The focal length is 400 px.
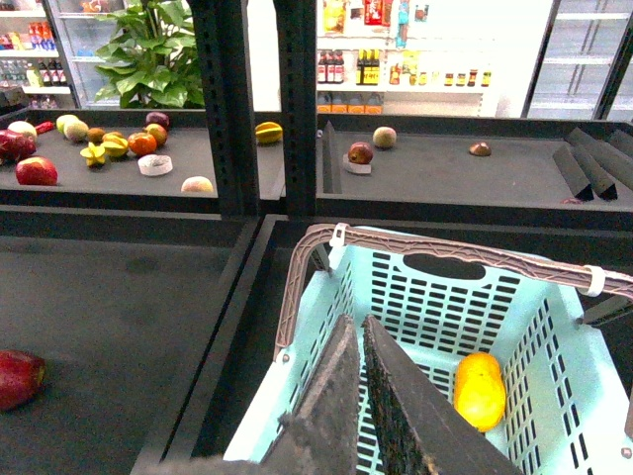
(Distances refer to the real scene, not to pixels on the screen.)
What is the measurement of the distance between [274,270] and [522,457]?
0.506 meters

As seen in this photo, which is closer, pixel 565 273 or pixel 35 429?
pixel 565 273

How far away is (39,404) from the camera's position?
0.529 meters

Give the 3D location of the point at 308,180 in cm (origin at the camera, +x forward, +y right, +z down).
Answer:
(81.7, -1.7, -12.8)

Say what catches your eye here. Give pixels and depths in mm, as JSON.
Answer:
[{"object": "mango", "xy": [481, 390], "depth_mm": 488}]

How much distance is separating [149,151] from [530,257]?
131.5 centimetres

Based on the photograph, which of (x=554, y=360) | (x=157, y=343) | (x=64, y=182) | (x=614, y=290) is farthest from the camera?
(x=64, y=182)

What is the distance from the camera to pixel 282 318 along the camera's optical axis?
354mm

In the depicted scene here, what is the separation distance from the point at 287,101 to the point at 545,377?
59.6 centimetres

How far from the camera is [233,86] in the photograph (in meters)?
0.729

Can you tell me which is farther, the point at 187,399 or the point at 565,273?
the point at 187,399

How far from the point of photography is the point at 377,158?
1.321 meters

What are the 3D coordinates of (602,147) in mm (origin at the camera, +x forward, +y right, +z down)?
(1294, 948, -314)

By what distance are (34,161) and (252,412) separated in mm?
1120

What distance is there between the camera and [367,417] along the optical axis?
8.6cm

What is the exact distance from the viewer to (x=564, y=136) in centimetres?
147.9

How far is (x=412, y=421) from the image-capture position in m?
0.061

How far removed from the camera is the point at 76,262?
0.814m
